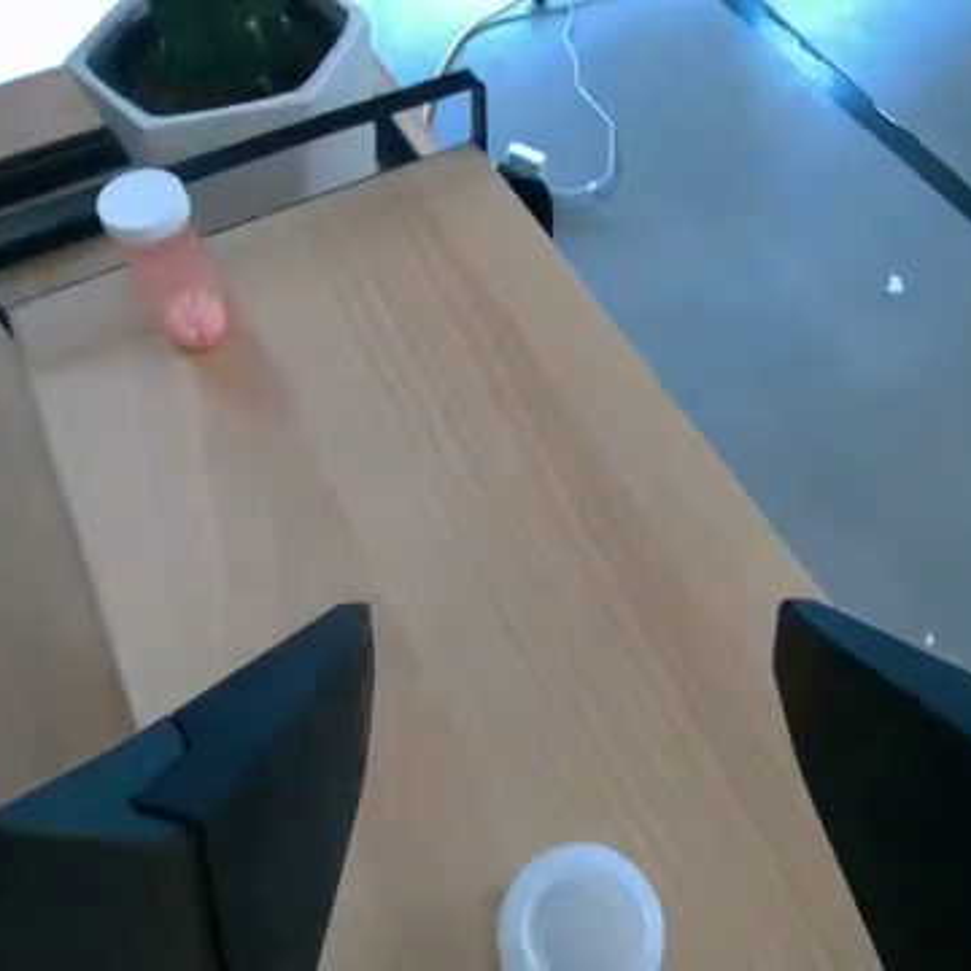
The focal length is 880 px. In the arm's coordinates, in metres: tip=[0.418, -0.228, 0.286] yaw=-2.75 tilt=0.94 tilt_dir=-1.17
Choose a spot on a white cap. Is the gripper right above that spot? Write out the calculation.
White cap: pixel (581, 913)
Going straight down, the gripper lands at: (555, 856)
Error right in the picture ≈ 0.002 m
Error up in the picture ≈ -0.020 m
Picture right, in the arm's axes = (cos(yaw), sin(yaw)) = (cos(-2.75), sin(-2.75)) = (-0.924, -0.382)
Picture up, in the arm's axes = (-sin(yaw), cos(yaw)) = (0.382, -0.924)
Move = error right × picture right + error up × picture up = 0.002 × (-0.924, -0.382) + (-0.020) × (0.382, -0.924) = (-0.009, 0.018) m
Goal = tip + move = (0.418, -0.228) + (-0.009, 0.018) = (0.409, -0.210) m
Length of the move = √((-0.009)² + 0.018²) = 0.02012 m
Lined up (within 0.02 m)? 0.02012 ≥ 0.02, so no
